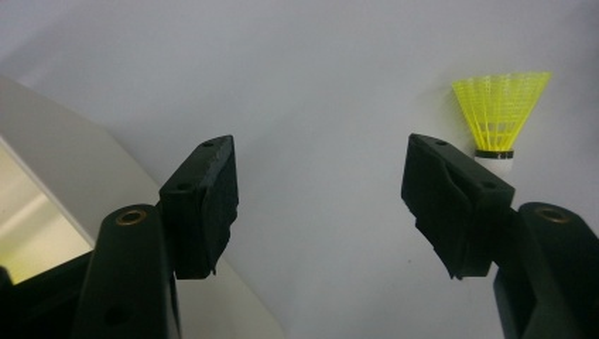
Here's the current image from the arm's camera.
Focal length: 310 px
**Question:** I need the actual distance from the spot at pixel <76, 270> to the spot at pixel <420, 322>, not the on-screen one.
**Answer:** 248 mm

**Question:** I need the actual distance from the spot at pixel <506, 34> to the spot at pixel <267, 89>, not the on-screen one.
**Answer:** 226 mm

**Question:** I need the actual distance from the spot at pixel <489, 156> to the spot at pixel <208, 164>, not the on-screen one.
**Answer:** 229 mm

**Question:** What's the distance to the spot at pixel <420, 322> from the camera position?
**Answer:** 242 mm

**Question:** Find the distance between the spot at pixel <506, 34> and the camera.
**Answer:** 279 mm

